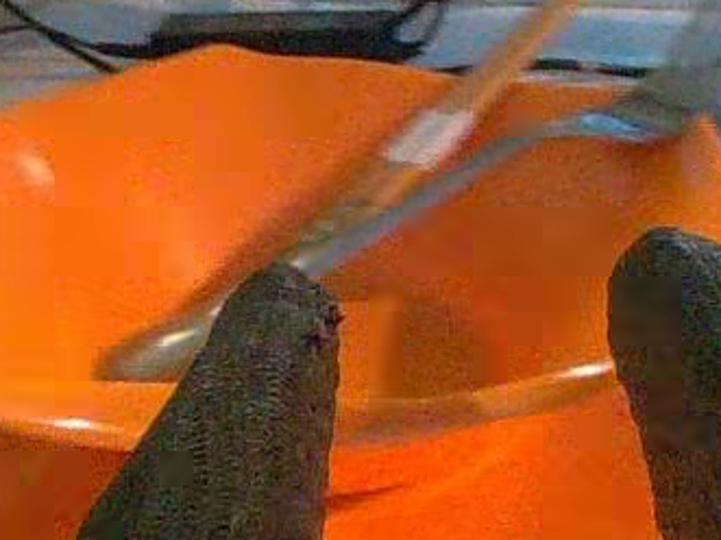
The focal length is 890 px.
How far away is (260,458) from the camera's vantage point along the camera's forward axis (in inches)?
2.78

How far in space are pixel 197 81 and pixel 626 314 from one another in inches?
7.60

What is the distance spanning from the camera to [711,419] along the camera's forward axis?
0.075 meters

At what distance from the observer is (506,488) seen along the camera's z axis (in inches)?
7.08

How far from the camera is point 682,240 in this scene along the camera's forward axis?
9.4cm

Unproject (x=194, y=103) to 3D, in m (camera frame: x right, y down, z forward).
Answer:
(-0.049, -0.049, 0.262)

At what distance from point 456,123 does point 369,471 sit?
0.363 ft

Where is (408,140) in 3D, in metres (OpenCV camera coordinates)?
(0.014, -0.036, 0.248)

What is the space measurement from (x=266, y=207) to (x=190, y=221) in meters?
0.022

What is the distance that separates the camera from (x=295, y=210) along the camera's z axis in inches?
9.94

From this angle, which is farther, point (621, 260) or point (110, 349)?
point (110, 349)

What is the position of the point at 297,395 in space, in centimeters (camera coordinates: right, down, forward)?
(-0.6, 1.2, 8.2)

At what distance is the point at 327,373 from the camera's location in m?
0.096

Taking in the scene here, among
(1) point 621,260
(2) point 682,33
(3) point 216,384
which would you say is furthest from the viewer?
(2) point 682,33

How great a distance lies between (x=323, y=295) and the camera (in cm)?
10.1

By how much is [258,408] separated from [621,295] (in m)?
0.046

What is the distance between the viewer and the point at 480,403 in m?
0.129

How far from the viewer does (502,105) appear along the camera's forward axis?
25.0 cm

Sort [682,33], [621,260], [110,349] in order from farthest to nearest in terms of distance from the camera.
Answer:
[682,33]
[110,349]
[621,260]

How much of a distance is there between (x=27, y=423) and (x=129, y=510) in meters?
0.061

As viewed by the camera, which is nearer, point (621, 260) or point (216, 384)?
point (216, 384)

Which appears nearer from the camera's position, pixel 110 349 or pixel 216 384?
pixel 216 384
